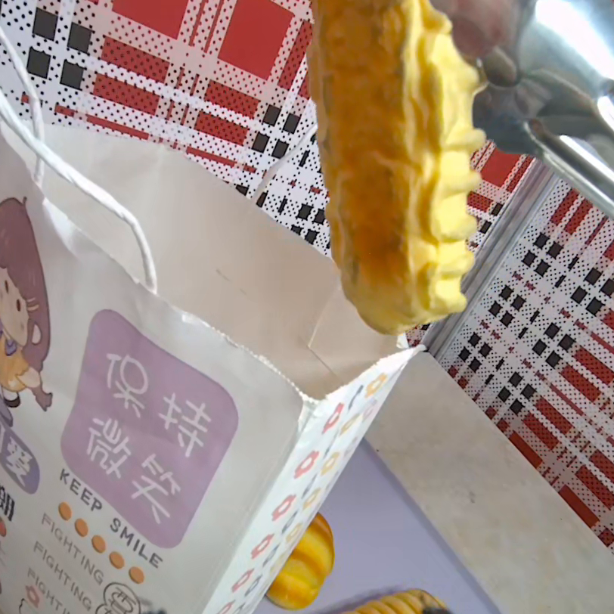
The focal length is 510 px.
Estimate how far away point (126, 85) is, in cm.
53.8
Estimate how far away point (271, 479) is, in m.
0.20
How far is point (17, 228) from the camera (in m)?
0.22
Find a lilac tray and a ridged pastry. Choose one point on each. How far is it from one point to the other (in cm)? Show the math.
Lilac tray: at (395, 553), depth ≈ 52.5 cm
Ridged pastry: at (390, 78), depth ≈ 17.0 cm
Difference in the image plane ≈ 29.1 cm
Depth difference = 52.5 - 17.0 = 35.5 cm
Total distance = √(difference in the image plane² + depth difference²) = √(29.1² + 35.5²) = 45.9 cm
